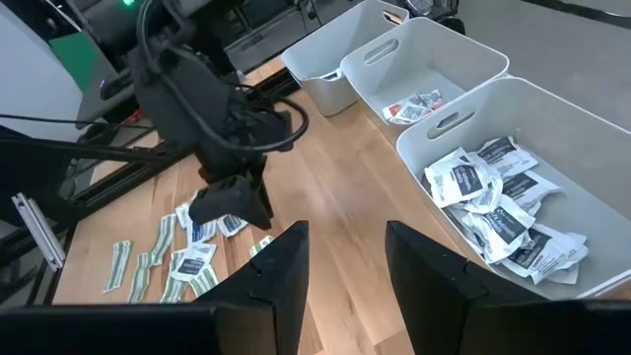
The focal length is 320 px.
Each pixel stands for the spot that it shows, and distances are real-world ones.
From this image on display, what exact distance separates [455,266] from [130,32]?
0.31 meters

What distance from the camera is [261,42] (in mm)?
3164

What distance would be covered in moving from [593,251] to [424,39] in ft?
1.10

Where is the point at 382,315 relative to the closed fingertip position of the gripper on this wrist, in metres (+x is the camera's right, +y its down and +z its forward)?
(0.046, 0.111, 0.189)

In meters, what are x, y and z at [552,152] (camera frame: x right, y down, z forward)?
(0.226, -0.024, 0.311)

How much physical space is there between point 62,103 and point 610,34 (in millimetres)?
3994

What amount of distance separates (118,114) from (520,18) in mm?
2055

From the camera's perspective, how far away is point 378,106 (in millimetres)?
482

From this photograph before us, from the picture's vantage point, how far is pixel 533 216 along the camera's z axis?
0.29 metres

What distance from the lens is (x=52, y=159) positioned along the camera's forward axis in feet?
1.85

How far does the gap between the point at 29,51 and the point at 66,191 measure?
10.256 ft

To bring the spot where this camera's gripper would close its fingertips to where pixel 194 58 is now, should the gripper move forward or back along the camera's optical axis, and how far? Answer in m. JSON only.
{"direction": "forward", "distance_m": 0.124}

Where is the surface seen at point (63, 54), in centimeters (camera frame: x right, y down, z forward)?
(-237.7, -112.1, 291.5)

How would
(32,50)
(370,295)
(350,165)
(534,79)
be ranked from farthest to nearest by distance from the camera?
(32,50)
(534,79)
(350,165)
(370,295)

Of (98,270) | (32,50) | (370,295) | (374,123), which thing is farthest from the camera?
(32,50)

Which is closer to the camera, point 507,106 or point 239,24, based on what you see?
point 507,106

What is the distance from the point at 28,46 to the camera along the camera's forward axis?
107.51 inches

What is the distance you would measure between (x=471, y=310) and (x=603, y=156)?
0.29m

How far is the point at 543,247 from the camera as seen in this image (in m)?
0.27

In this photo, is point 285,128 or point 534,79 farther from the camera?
point 534,79

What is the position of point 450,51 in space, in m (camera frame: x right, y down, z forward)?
(0.170, -0.165, 0.421)

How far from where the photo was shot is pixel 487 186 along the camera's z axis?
11.82 inches

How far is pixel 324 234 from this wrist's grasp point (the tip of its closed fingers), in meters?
0.28

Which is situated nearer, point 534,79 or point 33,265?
point 534,79

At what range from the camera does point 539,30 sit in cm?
167.0

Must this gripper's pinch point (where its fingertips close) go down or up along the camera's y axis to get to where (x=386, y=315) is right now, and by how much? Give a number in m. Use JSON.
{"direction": "down", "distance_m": 0.110}

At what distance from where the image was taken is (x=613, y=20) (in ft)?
4.98
